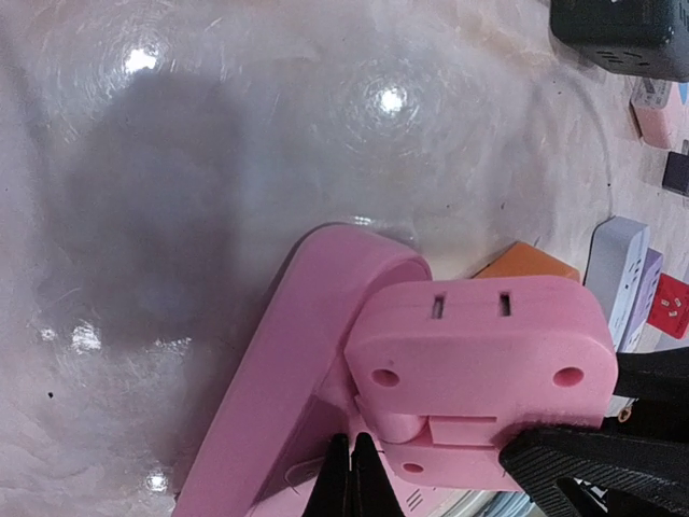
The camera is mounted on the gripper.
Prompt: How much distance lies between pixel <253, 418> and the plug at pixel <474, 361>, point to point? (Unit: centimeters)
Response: 5.6

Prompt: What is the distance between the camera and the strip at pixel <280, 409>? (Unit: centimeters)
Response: 8.5

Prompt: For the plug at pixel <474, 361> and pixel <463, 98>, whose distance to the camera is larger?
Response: pixel <463, 98>

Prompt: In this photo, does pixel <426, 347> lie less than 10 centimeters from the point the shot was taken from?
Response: Yes

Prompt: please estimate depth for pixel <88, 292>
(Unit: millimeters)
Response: 85

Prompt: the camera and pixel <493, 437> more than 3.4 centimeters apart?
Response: Yes

